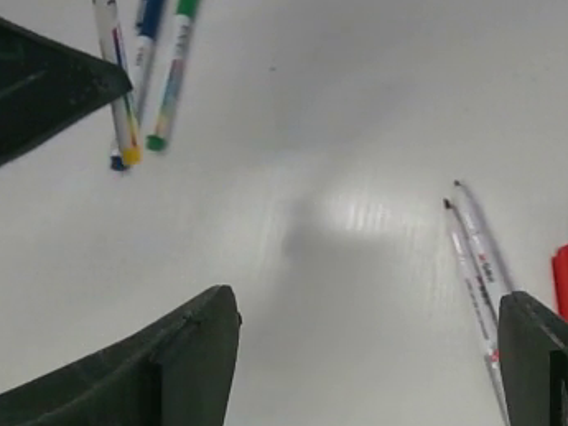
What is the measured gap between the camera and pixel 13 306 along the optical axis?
45.9 centimetres

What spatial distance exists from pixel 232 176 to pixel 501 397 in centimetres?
20.6

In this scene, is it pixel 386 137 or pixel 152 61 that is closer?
pixel 386 137

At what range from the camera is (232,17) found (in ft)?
1.47

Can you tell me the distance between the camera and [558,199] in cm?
29.2

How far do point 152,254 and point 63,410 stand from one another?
332mm

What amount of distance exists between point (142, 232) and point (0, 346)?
0.410 ft

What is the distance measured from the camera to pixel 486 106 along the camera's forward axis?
1.076 feet

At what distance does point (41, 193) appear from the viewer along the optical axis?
0.48m

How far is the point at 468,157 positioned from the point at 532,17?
0.09 meters

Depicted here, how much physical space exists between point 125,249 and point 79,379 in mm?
335

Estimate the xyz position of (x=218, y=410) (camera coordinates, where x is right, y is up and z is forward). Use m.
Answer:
(-0.013, -0.041, 0.136)

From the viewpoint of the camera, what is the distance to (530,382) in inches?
4.37

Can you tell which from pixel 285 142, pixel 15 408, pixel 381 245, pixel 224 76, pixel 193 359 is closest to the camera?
pixel 15 408

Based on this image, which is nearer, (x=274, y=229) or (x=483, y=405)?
(x=483, y=405)

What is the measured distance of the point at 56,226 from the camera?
464 mm

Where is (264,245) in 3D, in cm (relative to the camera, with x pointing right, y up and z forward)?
(-1.0, -1.9, 37.0)

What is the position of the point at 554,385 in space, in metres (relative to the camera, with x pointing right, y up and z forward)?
(0.042, -0.027, 0.096)

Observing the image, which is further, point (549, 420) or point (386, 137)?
point (386, 137)

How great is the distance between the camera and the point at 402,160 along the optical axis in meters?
0.34

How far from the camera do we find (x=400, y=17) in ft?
1.24

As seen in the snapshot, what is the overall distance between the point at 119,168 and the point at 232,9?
0.430ft

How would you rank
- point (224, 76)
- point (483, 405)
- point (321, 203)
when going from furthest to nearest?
point (224, 76), point (321, 203), point (483, 405)
